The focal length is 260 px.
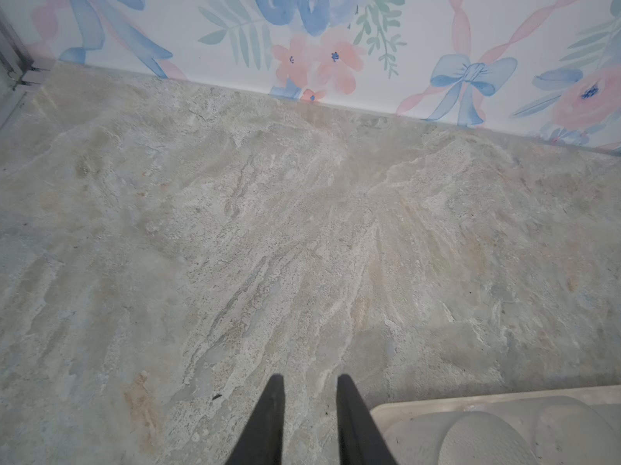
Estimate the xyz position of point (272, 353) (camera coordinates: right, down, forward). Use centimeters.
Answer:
(-3.7, 10.9, 25.1)

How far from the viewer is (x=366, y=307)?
0.292 metres

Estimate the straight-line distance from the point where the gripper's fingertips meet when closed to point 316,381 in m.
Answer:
0.173

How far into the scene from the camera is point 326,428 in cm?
23.0

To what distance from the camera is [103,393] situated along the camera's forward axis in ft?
0.698

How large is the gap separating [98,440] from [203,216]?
20.1 centimetres

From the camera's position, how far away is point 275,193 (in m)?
0.342

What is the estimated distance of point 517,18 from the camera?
388 mm

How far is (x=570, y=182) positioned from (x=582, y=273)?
19.7 centimetres

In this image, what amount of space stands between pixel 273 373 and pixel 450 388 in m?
0.186

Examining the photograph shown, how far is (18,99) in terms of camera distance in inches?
13.91

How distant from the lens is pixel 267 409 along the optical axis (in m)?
0.074

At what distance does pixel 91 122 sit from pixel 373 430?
43.7 cm

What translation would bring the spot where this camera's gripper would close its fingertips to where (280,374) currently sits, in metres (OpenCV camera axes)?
(-0.028, 0.073, 0.150)

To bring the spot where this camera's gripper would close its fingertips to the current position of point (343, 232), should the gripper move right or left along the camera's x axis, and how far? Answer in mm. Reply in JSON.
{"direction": "right", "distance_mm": 42}

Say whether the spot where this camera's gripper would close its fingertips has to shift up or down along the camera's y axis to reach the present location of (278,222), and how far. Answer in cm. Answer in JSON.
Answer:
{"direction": "up", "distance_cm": 6.4}

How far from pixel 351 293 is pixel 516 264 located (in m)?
0.256

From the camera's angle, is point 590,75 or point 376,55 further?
point 590,75

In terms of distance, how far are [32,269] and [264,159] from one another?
0.262 metres

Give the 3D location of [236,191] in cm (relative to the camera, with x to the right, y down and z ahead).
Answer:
(-9.3, -4.8, 33.1)

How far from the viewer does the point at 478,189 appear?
1.396 feet

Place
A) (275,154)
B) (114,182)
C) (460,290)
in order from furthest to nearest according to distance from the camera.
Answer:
(275,154), (460,290), (114,182)

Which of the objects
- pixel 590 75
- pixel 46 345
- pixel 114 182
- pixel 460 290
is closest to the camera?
pixel 46 345

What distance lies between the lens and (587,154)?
548 mm

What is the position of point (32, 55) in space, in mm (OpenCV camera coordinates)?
(-407, -242, 392)

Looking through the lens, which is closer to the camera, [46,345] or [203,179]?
[46,345]

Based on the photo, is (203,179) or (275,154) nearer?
(203,179)
